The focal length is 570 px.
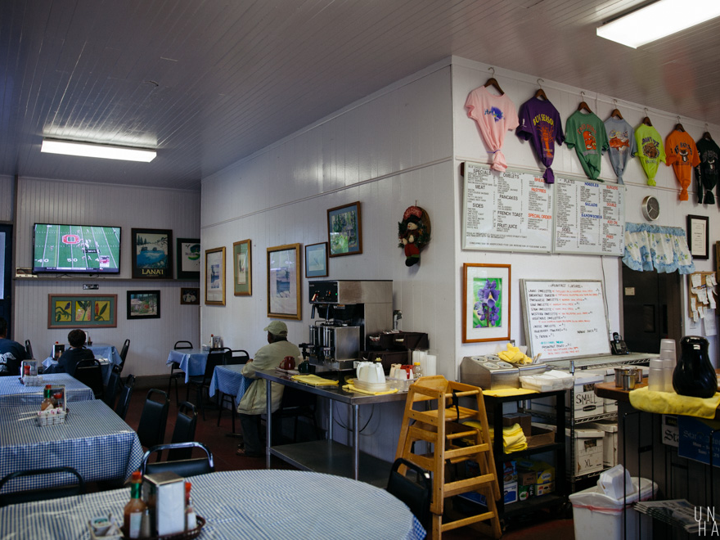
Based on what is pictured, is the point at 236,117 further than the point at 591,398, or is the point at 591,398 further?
the point at 236,117

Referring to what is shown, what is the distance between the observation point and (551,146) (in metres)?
4.92

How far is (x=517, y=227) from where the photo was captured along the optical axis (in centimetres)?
476

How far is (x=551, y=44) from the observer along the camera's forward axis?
4.26 metres

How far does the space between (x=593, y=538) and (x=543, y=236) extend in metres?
2.55

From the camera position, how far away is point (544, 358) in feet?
15.9

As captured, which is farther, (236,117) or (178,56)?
(236,117)

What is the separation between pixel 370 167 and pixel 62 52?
2.67 meters

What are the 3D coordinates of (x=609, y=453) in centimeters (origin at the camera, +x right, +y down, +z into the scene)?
(199, 147, 452)

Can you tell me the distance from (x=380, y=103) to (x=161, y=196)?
20.0ft

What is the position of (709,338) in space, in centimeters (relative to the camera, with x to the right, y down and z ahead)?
(386, 75, 623)

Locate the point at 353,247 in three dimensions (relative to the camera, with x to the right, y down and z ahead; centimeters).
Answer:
(-6, -22, 560)

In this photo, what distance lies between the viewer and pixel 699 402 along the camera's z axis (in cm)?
269

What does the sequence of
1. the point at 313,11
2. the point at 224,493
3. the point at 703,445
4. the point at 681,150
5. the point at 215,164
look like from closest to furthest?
the point at 224,493 → the point at 703,445 → the point at 313,11 → the point at 681,150 → the point at 215,164

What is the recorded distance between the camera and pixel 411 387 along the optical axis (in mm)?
3906

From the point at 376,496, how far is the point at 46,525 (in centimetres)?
122

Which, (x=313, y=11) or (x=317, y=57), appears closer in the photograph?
(x=313, y=11)

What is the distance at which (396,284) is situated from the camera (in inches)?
198

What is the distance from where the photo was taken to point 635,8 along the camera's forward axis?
12.3ft

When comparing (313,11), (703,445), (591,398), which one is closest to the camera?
(703,445)

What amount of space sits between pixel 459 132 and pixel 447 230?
2.53ft

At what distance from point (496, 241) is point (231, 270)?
4.81 metres

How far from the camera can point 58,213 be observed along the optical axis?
9.32 m
